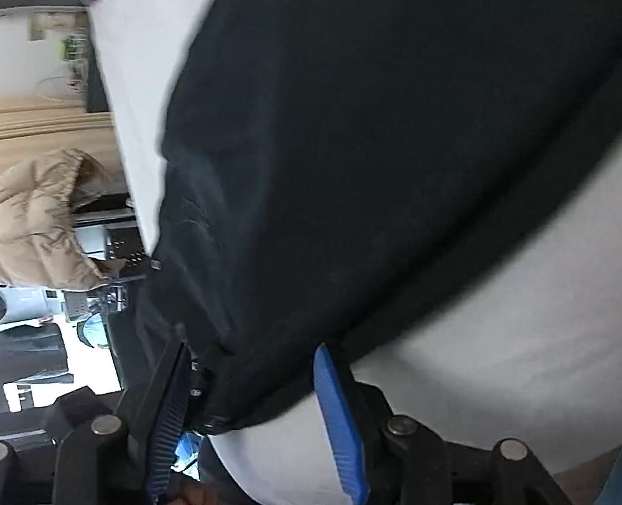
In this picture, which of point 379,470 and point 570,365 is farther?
point 570,365

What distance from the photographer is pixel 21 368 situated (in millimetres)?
2134

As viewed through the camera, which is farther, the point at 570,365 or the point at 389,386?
the point at 389,386

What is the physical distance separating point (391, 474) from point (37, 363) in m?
2.96

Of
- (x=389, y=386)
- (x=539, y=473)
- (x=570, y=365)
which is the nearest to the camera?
(x=539, y=473)

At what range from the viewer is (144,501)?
6.1cm

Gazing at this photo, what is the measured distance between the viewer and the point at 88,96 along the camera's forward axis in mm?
1734

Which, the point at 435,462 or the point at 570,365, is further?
the point at 570,365

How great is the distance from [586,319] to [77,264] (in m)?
1.47

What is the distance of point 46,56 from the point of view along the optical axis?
5.554 feet

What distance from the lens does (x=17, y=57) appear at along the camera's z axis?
62.19 inches

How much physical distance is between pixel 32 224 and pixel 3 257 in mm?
173

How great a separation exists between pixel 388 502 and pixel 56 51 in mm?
2502

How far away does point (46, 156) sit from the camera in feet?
4.19

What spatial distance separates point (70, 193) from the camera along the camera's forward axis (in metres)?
1.28

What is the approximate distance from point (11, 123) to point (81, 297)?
1023mm

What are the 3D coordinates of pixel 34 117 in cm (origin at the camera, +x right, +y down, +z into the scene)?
(-144.6, -73.5, 163.3)

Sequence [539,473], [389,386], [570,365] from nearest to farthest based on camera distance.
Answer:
[539,473] < [570,365] < [389,386]

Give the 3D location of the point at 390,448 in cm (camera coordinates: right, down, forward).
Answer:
(2.0, 4.5, 8.2)

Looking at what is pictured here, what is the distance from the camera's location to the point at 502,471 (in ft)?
0.23

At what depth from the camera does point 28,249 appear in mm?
1150

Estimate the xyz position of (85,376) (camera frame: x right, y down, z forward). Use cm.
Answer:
(-164.0, 94.1, 247.3)

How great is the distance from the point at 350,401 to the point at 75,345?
3.10 metres
